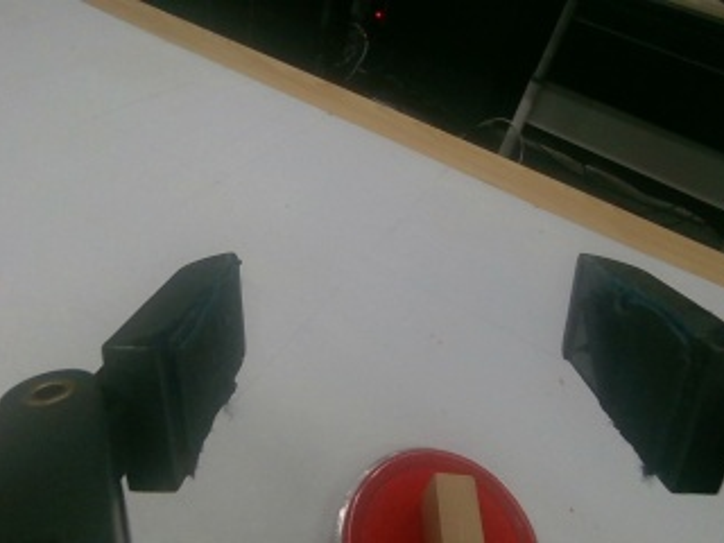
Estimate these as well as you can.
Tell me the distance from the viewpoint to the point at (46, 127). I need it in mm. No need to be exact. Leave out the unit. 351
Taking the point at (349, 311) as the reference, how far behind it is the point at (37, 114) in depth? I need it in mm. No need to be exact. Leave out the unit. 81
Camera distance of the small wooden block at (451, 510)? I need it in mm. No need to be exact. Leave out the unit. 168
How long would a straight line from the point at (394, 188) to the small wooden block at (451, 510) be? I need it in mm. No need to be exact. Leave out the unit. 257
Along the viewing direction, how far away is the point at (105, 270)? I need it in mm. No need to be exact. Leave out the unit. 267
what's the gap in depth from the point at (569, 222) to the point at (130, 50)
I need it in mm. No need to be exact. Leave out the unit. 69
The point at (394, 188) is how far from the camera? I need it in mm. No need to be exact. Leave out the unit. 379
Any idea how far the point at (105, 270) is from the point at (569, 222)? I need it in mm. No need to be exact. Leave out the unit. 335
